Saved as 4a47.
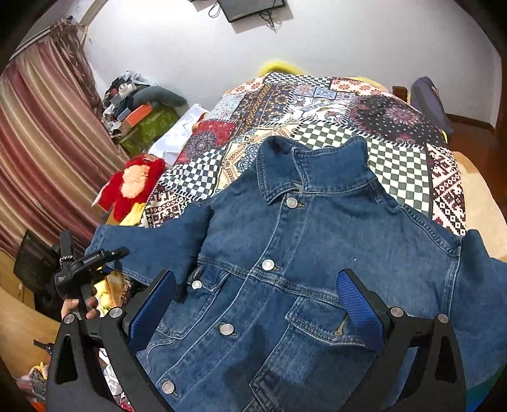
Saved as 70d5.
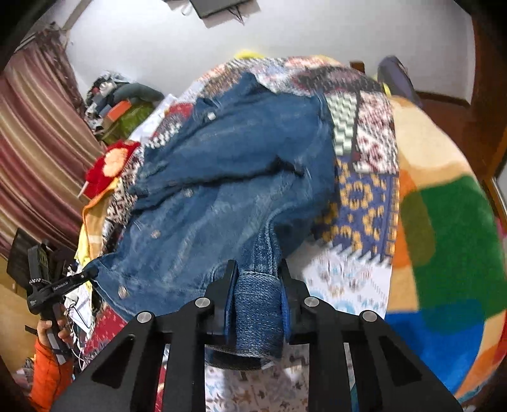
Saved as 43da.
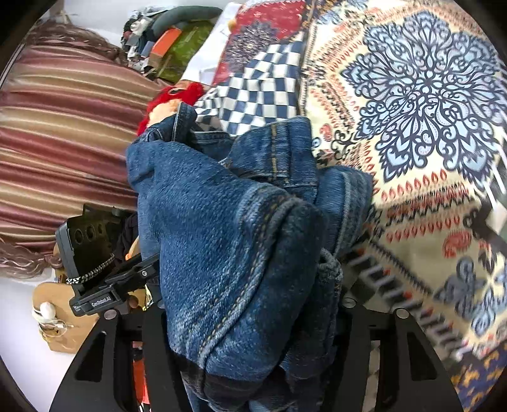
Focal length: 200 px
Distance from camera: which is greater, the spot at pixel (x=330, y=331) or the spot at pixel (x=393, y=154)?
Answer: spot at pixel (x=393, y=154)
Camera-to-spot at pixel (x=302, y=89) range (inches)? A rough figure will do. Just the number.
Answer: 5
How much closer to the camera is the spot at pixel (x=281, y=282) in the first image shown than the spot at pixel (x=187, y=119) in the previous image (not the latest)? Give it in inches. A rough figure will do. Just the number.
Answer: 9
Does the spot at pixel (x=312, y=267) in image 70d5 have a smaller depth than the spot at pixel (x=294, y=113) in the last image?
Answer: No.
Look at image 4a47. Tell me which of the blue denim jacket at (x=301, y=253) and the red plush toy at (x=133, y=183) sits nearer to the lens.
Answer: blue denim jacket
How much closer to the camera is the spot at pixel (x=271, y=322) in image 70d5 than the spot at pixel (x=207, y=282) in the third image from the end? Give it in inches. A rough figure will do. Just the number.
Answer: 7
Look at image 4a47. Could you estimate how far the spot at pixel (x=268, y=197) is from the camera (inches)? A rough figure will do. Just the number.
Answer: 12
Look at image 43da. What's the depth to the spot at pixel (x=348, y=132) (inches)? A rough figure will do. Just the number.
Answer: 4
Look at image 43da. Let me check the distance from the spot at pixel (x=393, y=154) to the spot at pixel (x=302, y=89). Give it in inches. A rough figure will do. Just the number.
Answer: 3
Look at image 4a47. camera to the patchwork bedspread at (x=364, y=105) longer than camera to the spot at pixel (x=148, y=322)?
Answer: Yes.
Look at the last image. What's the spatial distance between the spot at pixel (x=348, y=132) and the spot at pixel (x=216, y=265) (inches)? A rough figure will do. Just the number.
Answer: 4
